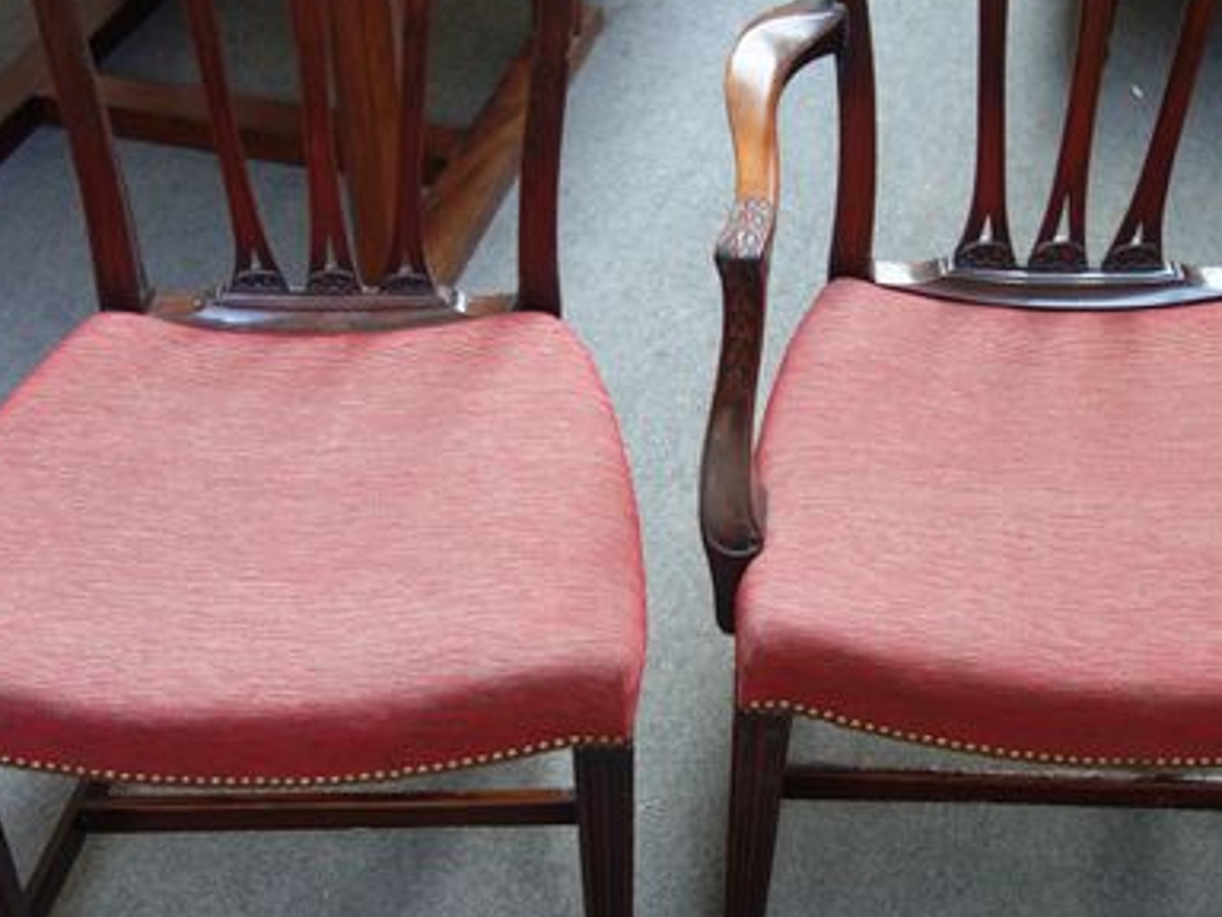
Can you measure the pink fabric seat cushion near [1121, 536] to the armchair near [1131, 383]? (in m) 0.16 m
